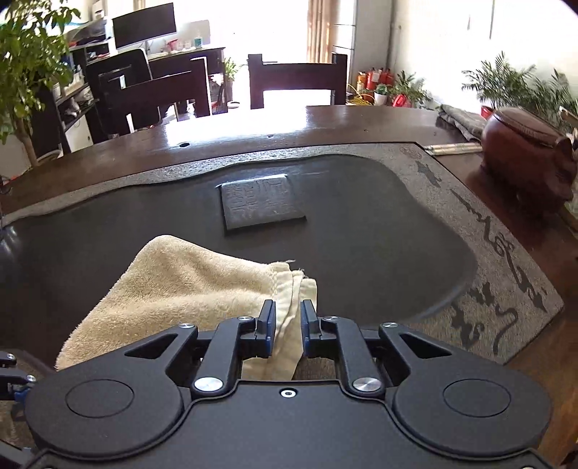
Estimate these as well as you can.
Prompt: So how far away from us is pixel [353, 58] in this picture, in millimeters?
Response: 2679 millimeters

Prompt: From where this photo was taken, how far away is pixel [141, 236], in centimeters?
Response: 27.4 centimeters

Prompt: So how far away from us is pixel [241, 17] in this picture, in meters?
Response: 2.445 meters

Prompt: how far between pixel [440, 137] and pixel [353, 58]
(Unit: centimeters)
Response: 298.2 centimeters

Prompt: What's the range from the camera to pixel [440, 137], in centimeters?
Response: 49.7 centimeters

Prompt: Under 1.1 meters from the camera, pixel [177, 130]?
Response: Yes

